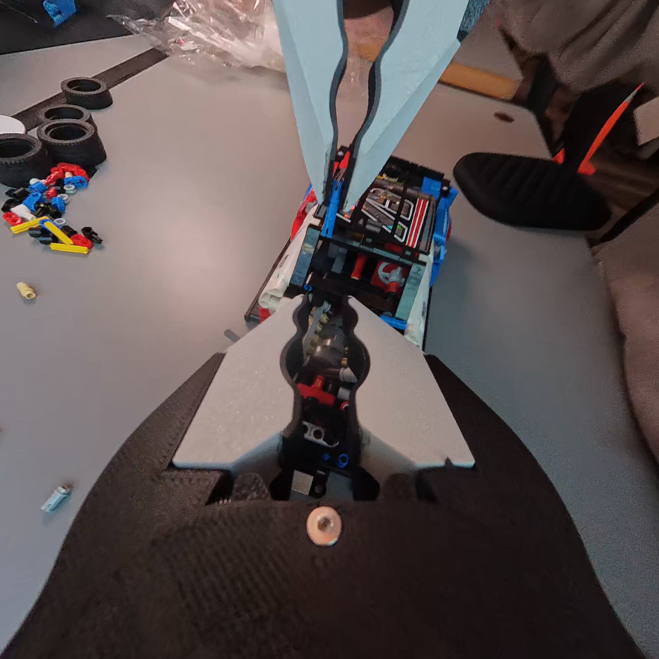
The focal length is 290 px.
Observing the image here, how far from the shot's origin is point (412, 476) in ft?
0.207

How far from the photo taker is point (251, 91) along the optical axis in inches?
15.66

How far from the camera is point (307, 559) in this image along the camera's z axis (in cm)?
4.7

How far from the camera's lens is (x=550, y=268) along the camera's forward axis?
297 mm

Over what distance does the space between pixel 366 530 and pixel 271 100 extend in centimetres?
49.6

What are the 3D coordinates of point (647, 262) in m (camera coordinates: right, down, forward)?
(0.271, -0.057, 0.253)

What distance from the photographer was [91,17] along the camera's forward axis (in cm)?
38.5

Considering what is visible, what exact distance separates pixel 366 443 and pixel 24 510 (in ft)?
0.560

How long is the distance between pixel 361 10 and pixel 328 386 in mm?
186

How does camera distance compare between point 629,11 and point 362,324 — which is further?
point 629,11

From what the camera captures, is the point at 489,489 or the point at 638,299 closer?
the point at 489,489

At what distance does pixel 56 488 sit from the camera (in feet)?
0.457

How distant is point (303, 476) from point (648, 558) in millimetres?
202

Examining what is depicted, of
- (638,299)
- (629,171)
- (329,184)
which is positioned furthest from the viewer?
(629,171)

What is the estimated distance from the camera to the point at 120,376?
17.1 cm

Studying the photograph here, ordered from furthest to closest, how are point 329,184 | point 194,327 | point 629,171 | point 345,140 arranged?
1. point 629,171
2. point 345,140
3. point 194,327
4. point 329,184

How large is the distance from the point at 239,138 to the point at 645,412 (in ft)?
1.442

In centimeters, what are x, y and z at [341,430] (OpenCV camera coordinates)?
(0.6, 5.2, 15.1)

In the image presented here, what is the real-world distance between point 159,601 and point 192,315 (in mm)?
180

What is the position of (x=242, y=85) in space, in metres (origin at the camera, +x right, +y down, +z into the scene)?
(-0.123, -0.341, 0.404)

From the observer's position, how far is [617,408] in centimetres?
21.8

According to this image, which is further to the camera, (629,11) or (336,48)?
(629,11)

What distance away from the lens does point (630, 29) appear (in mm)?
216
